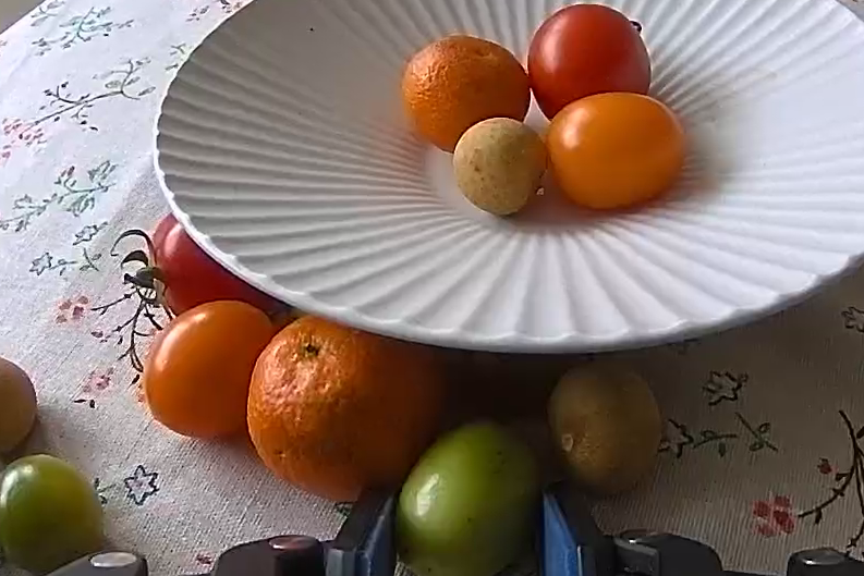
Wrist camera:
Please give distance of the orange tomato at (613, 145) from the white ribbed bowl at (293, 164). Answer: 3.3 in.
Find the depth of the red tomato at (583, 51). Answer: 8.7 in.
I'd like the distance from the camera to the orange tomato at (613, 145). Answer: 8.0 in.
Which sits further from the lens, the green fruit at (45, 509) or the white ribbed bowl? Answer: The white ribbed bowl.
Taking depth into account, what's the distance between the green fruit at (45, 509) and the red tomato at (583, 51)? Answer: 7.2 in.
